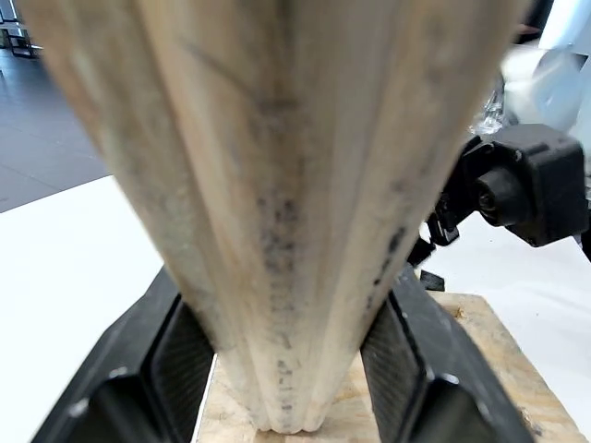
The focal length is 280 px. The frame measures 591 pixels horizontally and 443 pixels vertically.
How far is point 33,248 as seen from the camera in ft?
0.851

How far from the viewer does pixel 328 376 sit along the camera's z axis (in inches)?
3.04

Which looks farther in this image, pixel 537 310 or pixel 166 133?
pixel 537 310

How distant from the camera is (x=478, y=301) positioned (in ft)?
0.635

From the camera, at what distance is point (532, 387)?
14.9cm

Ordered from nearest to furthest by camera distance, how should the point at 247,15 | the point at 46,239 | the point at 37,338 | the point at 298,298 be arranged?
the point at 247,15 → the point at 298,298 → the point at 37,338 → the point at 46,239

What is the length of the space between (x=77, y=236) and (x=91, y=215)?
0.038m

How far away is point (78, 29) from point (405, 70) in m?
0.035

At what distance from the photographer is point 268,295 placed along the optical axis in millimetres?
54

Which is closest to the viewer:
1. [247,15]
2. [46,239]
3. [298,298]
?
[247,15]

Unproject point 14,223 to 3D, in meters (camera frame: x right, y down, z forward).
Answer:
(-0.285, -0.012, 0.280)

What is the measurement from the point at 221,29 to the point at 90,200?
0.386 meters

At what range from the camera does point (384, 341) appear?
0.062 metres

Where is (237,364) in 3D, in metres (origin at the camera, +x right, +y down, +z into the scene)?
(-0.015, 0.034, 0.074)

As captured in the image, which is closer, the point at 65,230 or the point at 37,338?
the point at 37,338

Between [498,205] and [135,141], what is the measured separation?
0.566ft

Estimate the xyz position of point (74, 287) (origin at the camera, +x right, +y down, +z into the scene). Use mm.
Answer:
(-184, 43, 233)

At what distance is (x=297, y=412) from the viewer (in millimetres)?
93

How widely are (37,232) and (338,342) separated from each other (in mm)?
340

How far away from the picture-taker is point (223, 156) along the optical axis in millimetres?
37

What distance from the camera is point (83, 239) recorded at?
279 millimetres

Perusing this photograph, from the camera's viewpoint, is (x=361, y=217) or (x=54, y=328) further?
(x=54, y=328)

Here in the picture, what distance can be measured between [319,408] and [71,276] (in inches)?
9.86
